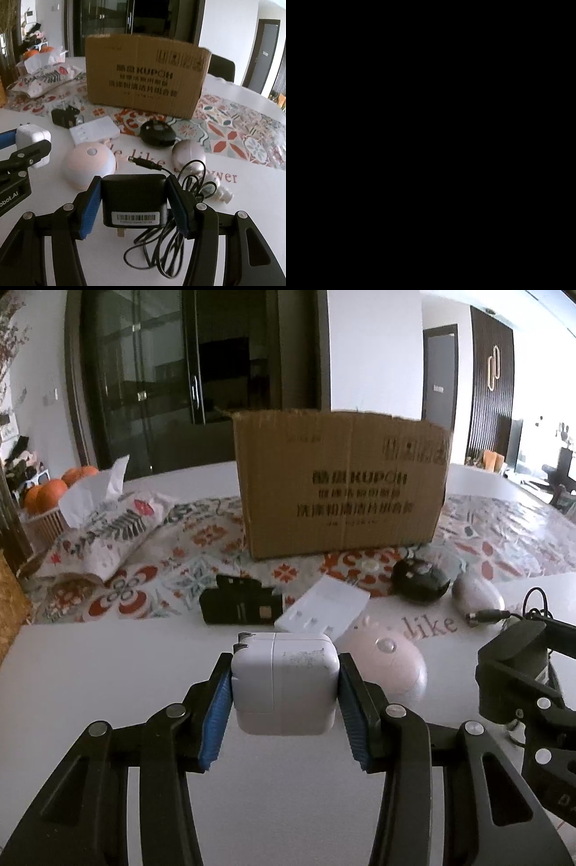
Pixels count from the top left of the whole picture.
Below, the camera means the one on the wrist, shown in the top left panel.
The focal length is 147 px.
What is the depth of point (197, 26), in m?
1.006
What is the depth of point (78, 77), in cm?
45.4
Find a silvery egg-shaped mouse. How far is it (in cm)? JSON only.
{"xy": [189, 155], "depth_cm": 18.9}
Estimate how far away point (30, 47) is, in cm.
124.7
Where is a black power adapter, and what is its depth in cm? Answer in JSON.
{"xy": [134, 197], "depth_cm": 10.0}
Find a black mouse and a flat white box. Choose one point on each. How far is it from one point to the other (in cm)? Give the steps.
Black mouse: pixel (157, 134), depth ~ 22.1 cm
Flat white box: pixel (94, 132), depth ~ 22.8 cm
Gap in the image plane ~ 9.9 cm
Depth gap = 22.8 - 22.1 = 0.7 cm
Straight-line distance = sqrt(gap in the image plane**2 + depth gap**2) = sqrt(9.9**2 + 0.7**2) = 9.9 cm
